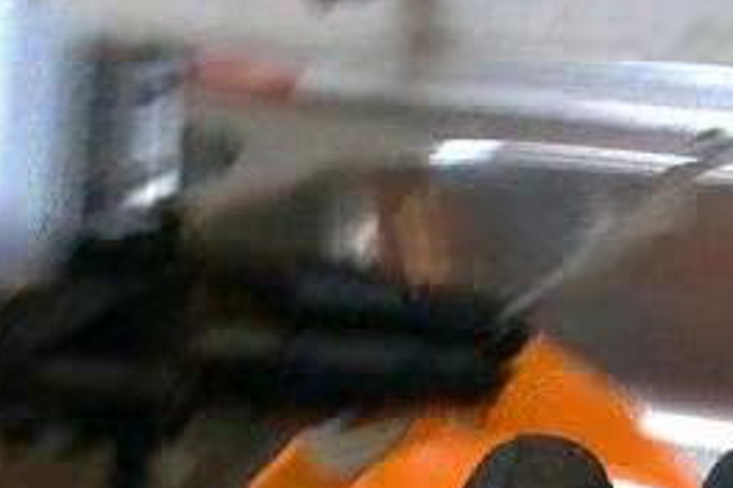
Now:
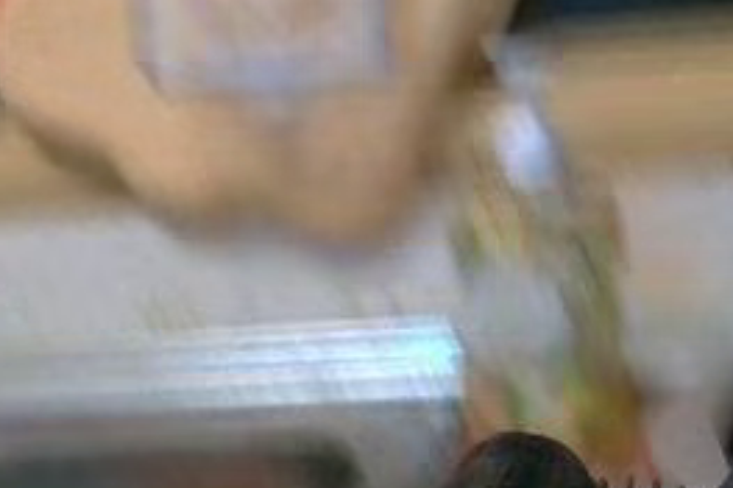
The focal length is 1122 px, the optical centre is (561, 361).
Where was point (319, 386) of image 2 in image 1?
out of view
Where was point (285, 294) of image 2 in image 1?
out of view
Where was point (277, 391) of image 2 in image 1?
out of view
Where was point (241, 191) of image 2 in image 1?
out of view
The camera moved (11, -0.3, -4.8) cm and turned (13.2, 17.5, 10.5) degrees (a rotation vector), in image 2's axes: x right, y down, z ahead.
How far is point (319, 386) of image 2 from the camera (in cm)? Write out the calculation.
Same point in image 1: out of view, so can't triangulate
Depth ≈ 63.7 cm
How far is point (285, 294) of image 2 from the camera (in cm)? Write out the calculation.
Same point in image 1: out of view, so can't triangulate
Depth ≈ 66.4 cm
